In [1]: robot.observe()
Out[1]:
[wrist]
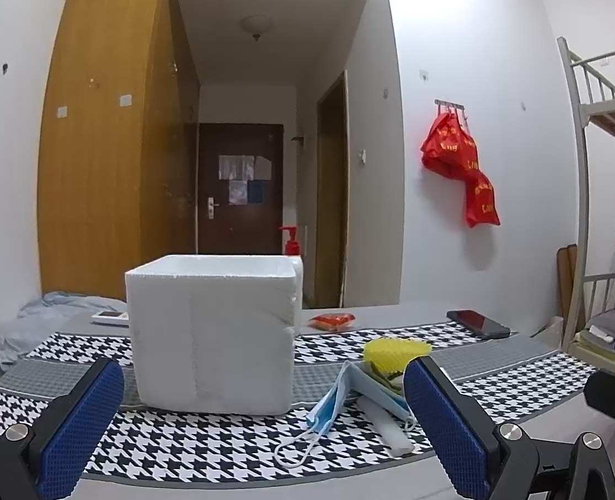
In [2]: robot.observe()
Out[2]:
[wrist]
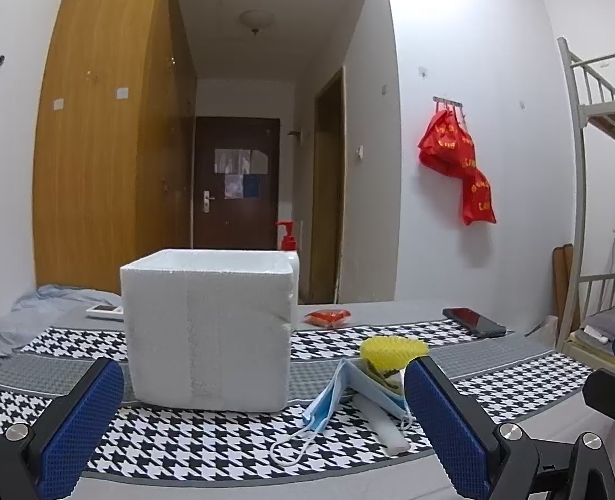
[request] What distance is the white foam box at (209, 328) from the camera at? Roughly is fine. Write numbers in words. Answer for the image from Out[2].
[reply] Thirty-two centimetres.
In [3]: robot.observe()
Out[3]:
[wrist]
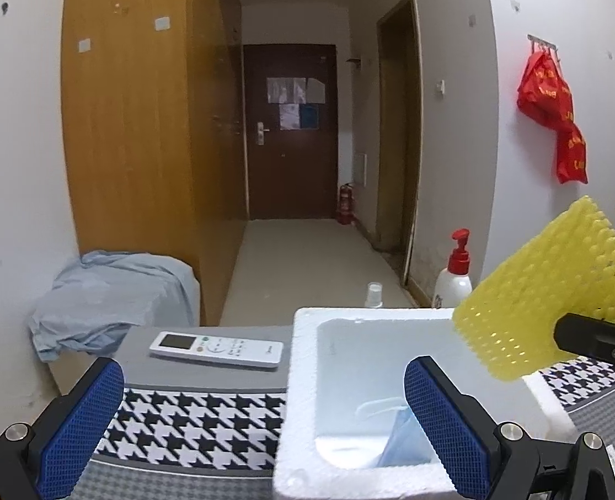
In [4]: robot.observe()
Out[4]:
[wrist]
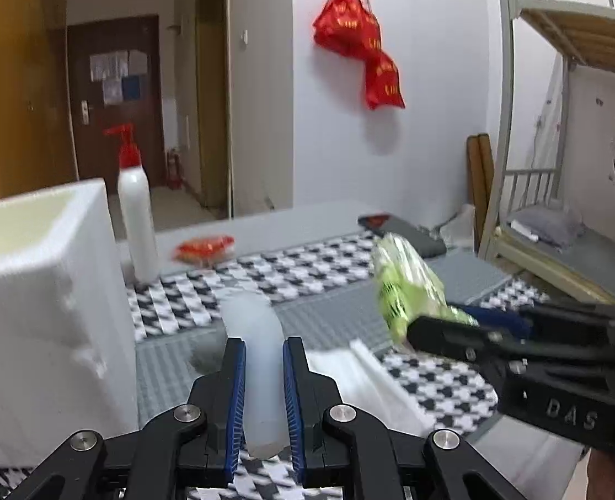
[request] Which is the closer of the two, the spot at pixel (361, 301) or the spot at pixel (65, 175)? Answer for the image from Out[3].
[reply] The spot at pixel (65, 175).
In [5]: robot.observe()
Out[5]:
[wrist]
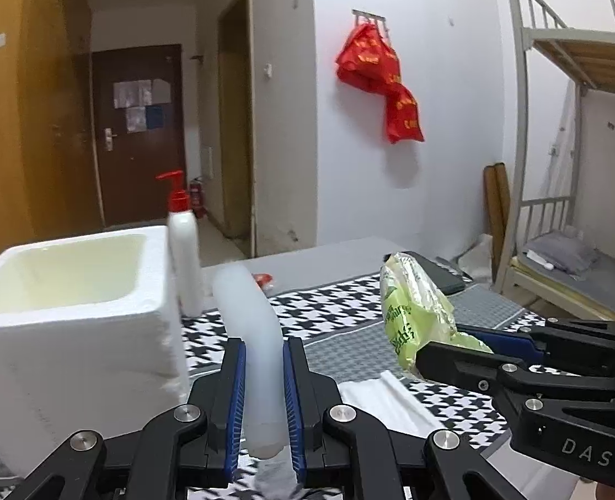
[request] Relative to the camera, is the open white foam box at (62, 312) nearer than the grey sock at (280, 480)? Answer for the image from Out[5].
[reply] Yes.
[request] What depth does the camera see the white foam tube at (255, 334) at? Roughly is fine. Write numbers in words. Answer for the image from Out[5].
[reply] Thirteen centimetres.
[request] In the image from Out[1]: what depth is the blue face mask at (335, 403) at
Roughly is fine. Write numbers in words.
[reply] Thirty-three centimetres.
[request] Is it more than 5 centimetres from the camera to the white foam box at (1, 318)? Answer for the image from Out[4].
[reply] Yes.
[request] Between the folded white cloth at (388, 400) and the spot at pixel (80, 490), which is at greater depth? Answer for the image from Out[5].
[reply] The folded white cloth at (388, 400).
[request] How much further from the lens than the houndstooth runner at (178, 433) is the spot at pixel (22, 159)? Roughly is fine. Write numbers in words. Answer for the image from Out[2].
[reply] Eighty-five centimetres.
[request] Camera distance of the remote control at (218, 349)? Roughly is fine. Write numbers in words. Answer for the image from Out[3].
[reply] Forty-five centimetres.
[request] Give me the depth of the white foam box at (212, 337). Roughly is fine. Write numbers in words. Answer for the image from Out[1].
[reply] Thirty-three centimetres.
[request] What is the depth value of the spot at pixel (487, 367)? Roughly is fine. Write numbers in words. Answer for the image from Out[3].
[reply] Seventeen centimetres.
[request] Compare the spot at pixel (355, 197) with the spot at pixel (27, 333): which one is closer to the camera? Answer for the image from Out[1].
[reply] The spot at pixel (27, 333).
